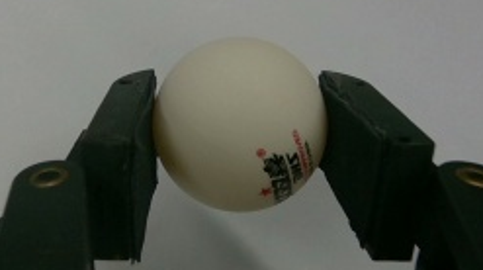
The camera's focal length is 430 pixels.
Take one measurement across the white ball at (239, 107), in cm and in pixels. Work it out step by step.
Real span ≈ 3.5 cm
Edges: (239, 40), (239, 210)
Span in the image = 210 - 40 = 170 px
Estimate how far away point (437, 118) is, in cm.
17.1
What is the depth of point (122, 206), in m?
0.073
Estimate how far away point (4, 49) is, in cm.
16.6
